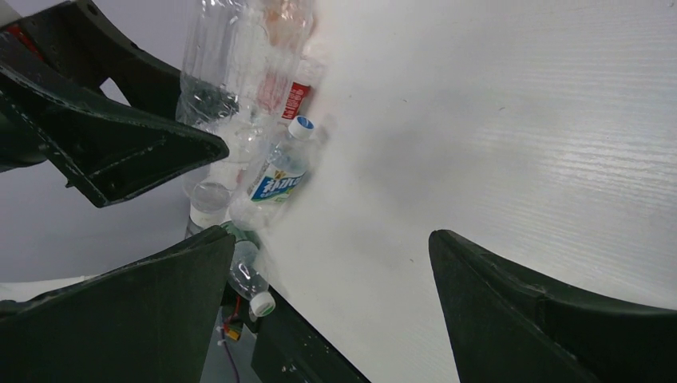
Would the fingertips move past the bottle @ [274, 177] with the gripper advancing 100 mm?

No

For avoiding the bottle, which lateral direction is correct for the gripper?

Right

How far should the bottle @ [274, 177] move left/right, up/down and forward/back, in the camera's frame, to reach where the white cap @ [302, 127] is? Measure in millimeters.

39 mm to the right, 64 mm up, 20 mm back

